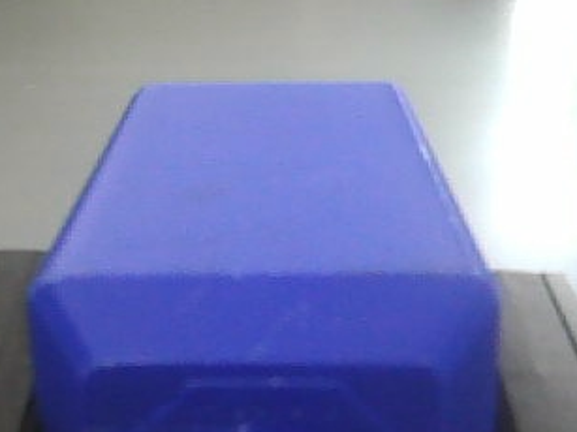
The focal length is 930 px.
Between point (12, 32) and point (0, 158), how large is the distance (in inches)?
31.02

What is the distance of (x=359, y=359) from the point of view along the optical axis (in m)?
0.08

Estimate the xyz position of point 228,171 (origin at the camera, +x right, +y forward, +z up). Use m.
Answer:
(-0.007, 0.105, 0.005)

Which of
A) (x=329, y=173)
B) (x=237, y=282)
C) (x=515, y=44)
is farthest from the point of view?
(x=515, y=44)

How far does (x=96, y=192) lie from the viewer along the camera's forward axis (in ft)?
0.33

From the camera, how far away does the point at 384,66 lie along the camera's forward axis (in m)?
2.67

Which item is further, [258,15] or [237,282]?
[258,15]

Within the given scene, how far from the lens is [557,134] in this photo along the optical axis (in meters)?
2.34

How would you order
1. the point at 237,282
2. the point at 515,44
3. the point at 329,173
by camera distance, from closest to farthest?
the point at 237,282 < the point at 329,173 < the point at 515,44

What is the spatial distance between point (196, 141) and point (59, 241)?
2.7 cm

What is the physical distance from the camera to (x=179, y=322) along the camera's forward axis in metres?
0.08

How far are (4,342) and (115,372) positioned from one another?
0.071 feet

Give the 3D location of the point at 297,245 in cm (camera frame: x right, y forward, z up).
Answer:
(0.1, 8.8, -0.3)

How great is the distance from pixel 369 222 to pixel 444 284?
0.039ft

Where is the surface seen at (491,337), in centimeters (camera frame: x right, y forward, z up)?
(1.8, 8.5, -1.1)

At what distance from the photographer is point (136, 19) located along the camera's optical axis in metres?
2.92

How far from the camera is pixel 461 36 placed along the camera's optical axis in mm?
2874

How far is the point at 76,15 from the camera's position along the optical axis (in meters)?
2.91

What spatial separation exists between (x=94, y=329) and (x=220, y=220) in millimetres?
18

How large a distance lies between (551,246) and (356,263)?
6.281ft

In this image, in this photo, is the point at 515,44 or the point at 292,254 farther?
the point at 515,44

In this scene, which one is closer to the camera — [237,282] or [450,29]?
[237,282]

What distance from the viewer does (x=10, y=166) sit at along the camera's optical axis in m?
2.11
